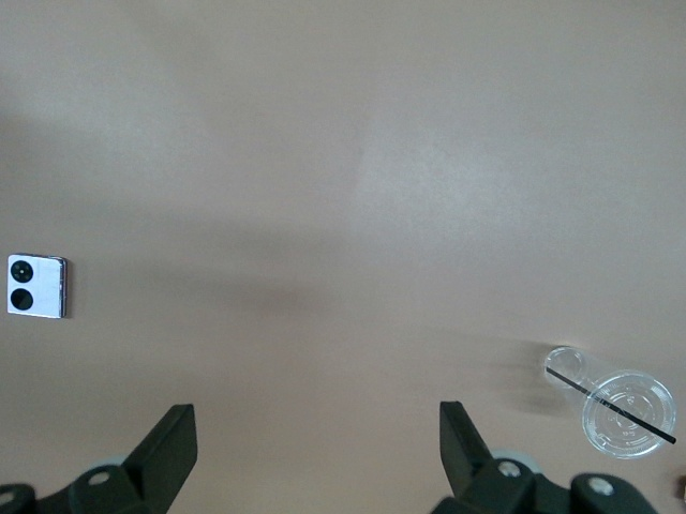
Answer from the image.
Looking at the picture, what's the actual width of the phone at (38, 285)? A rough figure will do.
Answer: 8 cm
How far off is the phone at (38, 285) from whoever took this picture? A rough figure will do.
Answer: 57 cm
